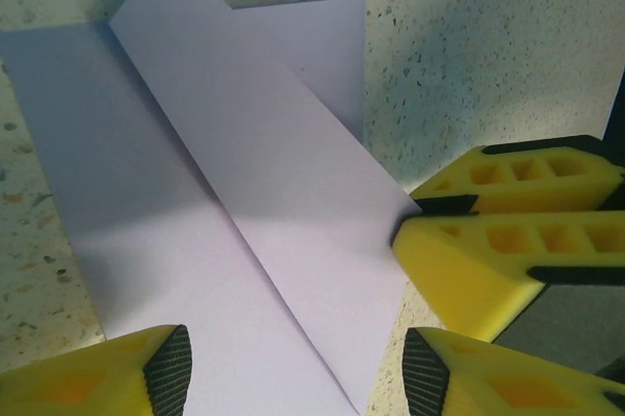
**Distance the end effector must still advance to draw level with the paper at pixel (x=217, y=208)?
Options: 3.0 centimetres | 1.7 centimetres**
3.0 centimetres

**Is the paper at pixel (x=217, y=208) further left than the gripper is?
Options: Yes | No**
Yes

